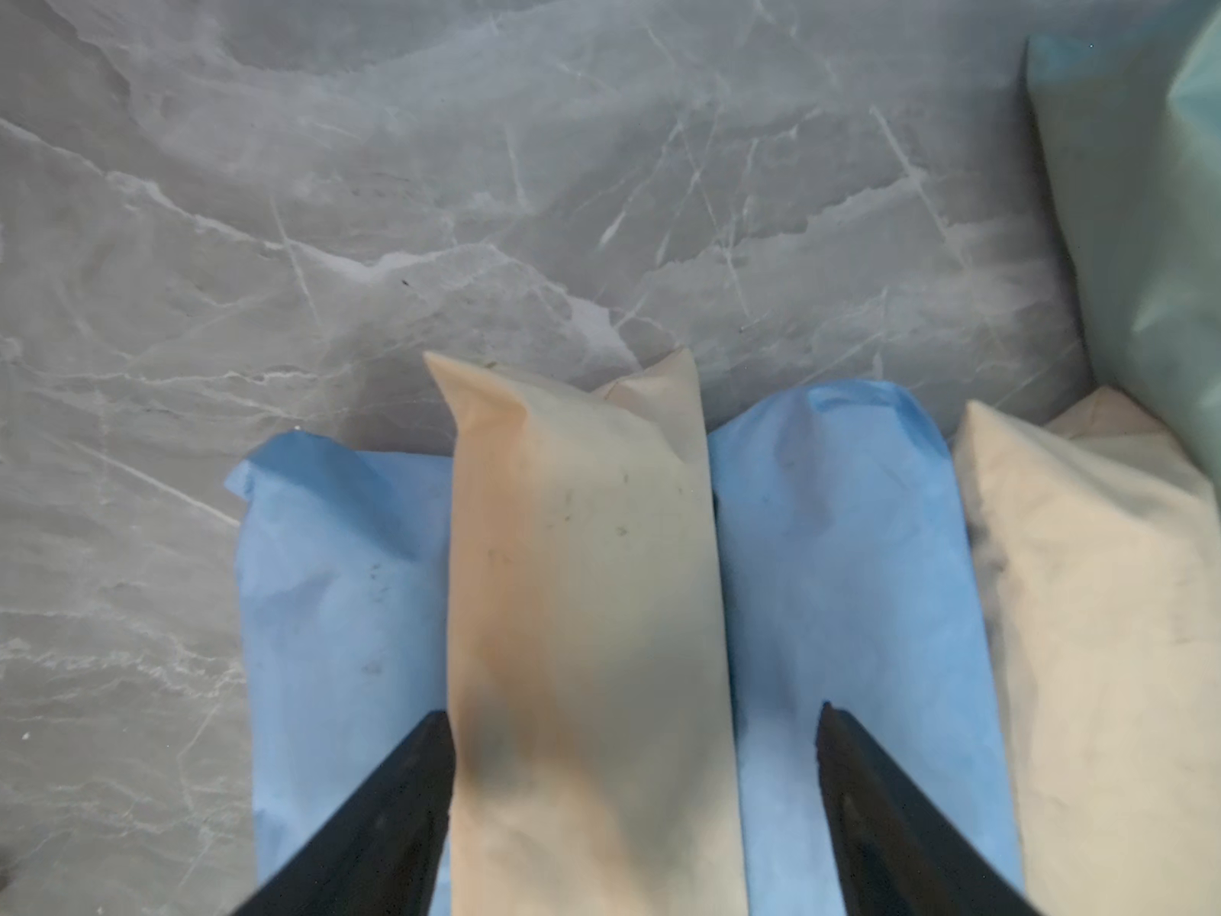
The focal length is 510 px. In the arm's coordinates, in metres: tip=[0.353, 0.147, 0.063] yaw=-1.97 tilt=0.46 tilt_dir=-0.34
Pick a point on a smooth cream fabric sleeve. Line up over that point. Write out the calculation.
Smooth cream fabric sleeve: pixel (595, 809)
Where the gripper would land: (644, 743)
Gap right in the picture ≈ -0.009 m
Gap up in the picture ≈ -0.010 m
Picture right, in the arm's axes = (cos(yaw), sin(yaw)) = (cos(-1.97), sin(-1.97)) = (-0.389, -0.921)
Picture up, in the arm's axes = (-sin(yaw), cos(yaw)) = (0.921, -0.389)
Move = gap right × picture right + gap up × picture up = -0.009 × (-0.389, -0.921) + (-0.010) × (0.921, -0.389) = (-0.006, 0.012) m
Target = tip + move = (0.353, 0.147) + (-0.006, 0.012) = (0.347, 0.159) m
Length of the move = √((-0.006)² + 0.012²) = 0.013 m
Lined up before the move (within 0.02 m)? 0.013 < 0.02, so yes
